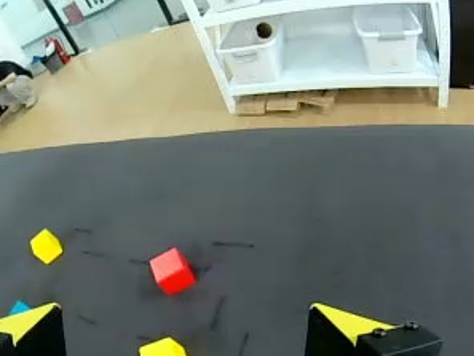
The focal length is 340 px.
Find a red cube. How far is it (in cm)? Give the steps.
Position in the image: (171, 270)
Endpoints: (162, 253), (181, 290)
Span in the image = √((181 - 162)² + (290 - 253)²) = 42 px
True span ≈ 4.1 cm
Depth = focal length × true span / span in the image = 340 × 4.1 / 42 = 33.2 cm
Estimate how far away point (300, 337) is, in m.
0.251
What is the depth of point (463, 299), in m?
0.205
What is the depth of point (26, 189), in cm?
60.6
